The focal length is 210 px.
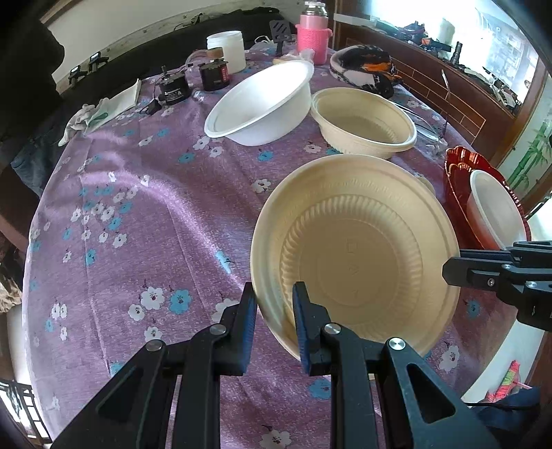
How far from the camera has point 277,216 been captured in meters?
0.137

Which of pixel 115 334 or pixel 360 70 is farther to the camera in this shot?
pixel 360 70

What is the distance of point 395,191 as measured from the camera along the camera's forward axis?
0.142 metres

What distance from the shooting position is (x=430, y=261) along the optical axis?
0.426ft

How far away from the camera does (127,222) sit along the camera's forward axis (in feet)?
0.683

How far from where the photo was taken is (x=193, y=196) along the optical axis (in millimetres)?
205

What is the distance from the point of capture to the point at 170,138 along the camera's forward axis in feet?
0.901

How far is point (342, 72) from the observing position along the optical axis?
33.8 centimetres

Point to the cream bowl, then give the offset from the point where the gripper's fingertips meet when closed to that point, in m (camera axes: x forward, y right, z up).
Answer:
(351, 248), offset (0.024, 0.059, 0.022)

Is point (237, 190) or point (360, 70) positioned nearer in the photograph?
point (237, 190)

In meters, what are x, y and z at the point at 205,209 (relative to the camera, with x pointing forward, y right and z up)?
(0.196, -0.067, 0.022)

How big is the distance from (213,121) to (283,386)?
299 millimetres

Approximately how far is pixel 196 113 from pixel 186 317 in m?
0.310

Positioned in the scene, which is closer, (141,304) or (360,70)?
(141,304)

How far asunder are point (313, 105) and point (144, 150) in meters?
0.254

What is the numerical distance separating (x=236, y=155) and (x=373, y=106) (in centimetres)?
22.1

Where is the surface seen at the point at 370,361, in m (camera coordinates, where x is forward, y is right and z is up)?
(0.063, 0.036, -0.048)

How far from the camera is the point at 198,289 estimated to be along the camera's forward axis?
0.566ft
